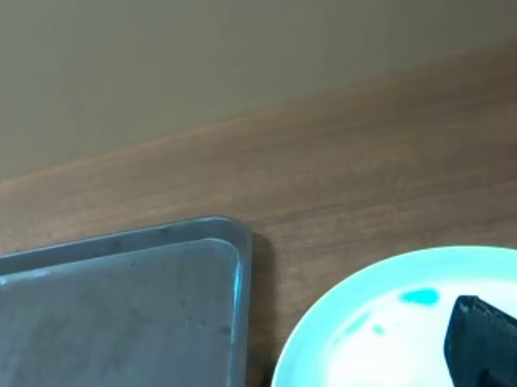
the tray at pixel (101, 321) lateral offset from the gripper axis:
7.5 centimetres to the left
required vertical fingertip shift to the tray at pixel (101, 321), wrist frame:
21.7 centimetres down
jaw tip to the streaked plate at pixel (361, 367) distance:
22.6 centimetres
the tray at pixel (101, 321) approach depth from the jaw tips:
21.6 centimetres
